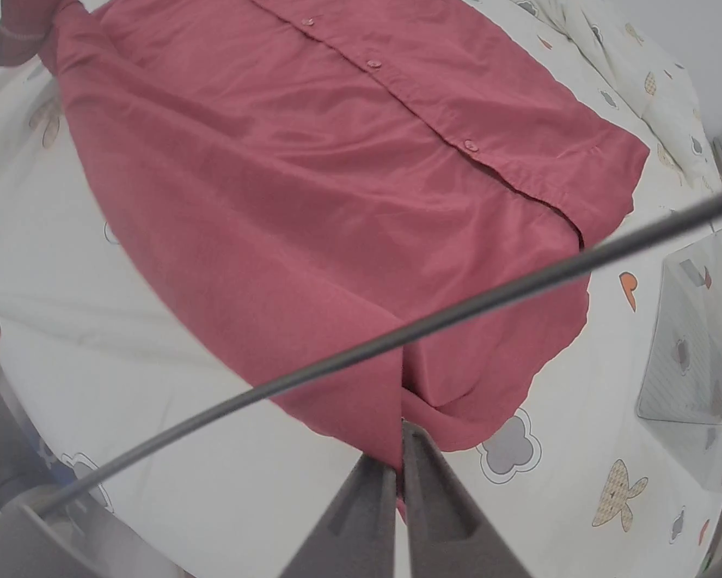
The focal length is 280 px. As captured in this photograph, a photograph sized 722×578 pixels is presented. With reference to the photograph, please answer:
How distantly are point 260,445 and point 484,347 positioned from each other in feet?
0.43

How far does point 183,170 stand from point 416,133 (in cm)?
15.9

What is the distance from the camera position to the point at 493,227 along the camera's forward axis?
16.8cm

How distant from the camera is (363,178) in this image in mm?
169

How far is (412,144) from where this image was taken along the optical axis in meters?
0.18

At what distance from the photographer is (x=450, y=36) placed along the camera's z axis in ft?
0.78

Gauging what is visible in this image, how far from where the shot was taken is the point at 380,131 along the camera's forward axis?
0.600 feet

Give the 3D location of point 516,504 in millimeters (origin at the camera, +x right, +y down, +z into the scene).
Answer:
(95, 141, 137)

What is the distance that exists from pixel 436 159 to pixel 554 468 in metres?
0.23

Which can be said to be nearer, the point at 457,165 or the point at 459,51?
the point at 457,165

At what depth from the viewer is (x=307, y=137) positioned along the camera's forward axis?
17.4cm

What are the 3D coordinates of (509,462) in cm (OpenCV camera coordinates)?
(9.0, 11.0, 14.4)

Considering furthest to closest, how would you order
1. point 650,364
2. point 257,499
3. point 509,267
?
point 650,364 → point 509,267 → point 257,499

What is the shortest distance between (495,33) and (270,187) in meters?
0.35

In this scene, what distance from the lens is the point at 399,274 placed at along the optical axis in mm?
158

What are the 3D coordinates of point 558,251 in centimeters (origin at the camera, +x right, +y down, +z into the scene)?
(13.4, -2.6, 16.2)

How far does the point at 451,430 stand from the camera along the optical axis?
0.13 metres

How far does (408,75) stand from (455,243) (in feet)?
0.52

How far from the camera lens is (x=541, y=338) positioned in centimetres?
15.5

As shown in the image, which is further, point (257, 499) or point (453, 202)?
point (453, 202)

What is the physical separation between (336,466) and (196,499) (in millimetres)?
81

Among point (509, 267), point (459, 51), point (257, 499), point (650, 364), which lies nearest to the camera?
point (257, 499)

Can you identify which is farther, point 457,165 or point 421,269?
point 457,165
